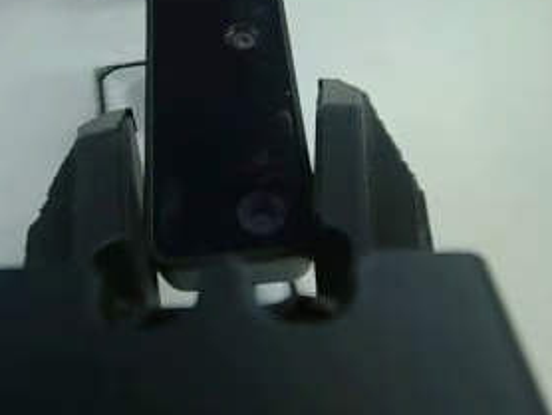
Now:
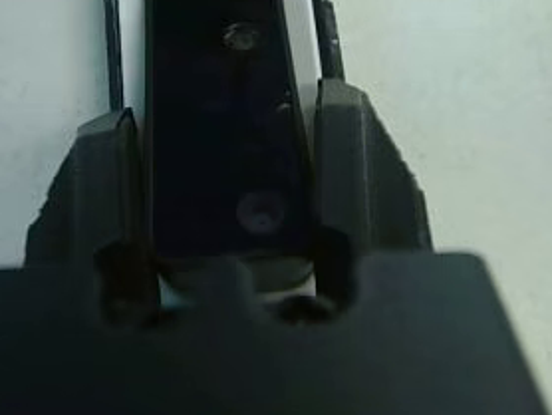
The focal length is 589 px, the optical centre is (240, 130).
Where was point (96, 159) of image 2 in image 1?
on the gripper
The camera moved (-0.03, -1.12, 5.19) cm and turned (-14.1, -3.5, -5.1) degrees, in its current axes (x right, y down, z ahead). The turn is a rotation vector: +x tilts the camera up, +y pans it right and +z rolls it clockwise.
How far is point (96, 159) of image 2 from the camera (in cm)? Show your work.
In image 1: it moves with the camera, so can't triangulate
Estimated depth ≈ 9.4 cm
